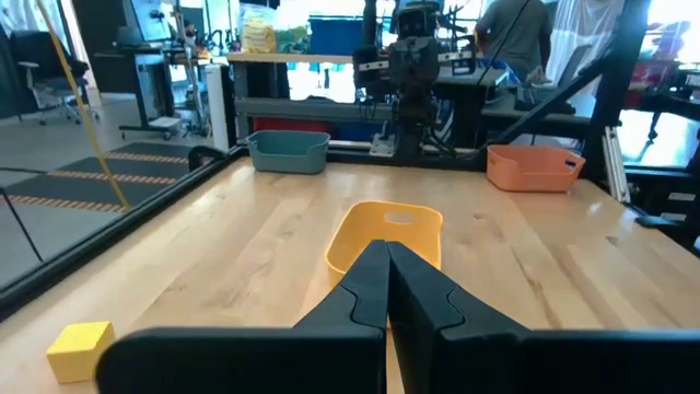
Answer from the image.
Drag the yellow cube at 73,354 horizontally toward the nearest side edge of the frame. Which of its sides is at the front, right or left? Left
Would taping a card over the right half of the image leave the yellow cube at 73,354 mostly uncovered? Yes
